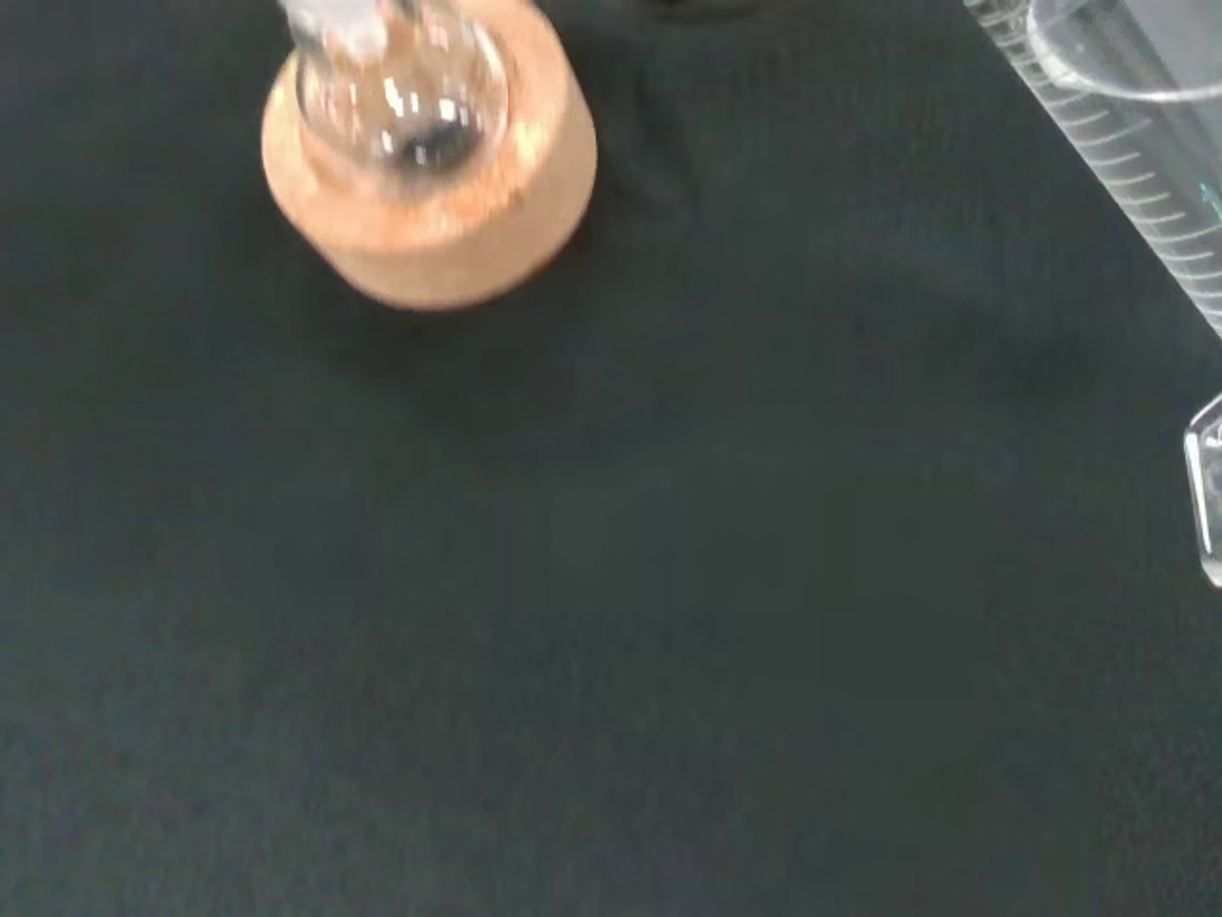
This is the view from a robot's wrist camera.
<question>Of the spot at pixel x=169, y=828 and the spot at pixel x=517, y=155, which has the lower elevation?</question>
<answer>the spot at pixel x=169, y=828</answer>
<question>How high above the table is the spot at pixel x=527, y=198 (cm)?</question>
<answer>2.4 centimetres</answer>
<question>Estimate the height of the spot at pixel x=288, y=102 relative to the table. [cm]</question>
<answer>4.0 centimetres</answer>
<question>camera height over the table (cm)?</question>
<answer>25.4 centimetres</answer>
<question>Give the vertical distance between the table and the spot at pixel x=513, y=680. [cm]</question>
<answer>0.0 centimetres</answer>
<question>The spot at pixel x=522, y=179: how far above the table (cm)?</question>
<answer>2.9 centimetres</answer>
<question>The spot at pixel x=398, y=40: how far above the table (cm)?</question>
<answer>5.6 centimetres</answer>
